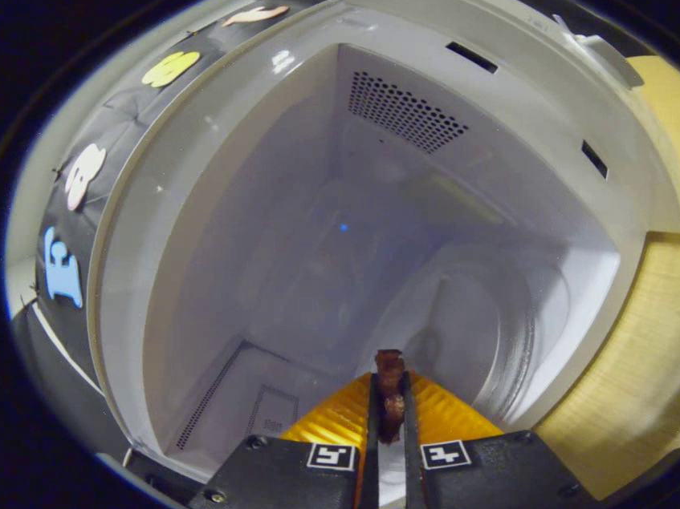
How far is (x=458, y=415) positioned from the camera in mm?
75

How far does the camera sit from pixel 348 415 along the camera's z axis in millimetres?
85

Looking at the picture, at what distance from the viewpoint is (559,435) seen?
81 mm

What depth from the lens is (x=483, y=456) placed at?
4.2 centimetres

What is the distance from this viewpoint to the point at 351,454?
0.054 m

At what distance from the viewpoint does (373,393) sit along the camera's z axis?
4.12 inches

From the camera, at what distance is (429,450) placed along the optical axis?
0.053 metres

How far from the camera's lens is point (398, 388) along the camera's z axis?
0.107 meters

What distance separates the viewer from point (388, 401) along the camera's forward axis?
10.0 centimetres

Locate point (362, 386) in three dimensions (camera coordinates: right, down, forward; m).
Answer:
(0.009, 0.075, 0.112)

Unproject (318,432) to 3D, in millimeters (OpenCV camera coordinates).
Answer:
(-11, 74, 73)

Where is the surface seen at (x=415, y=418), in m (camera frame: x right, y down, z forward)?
(0.027, 0.074, 0.079)
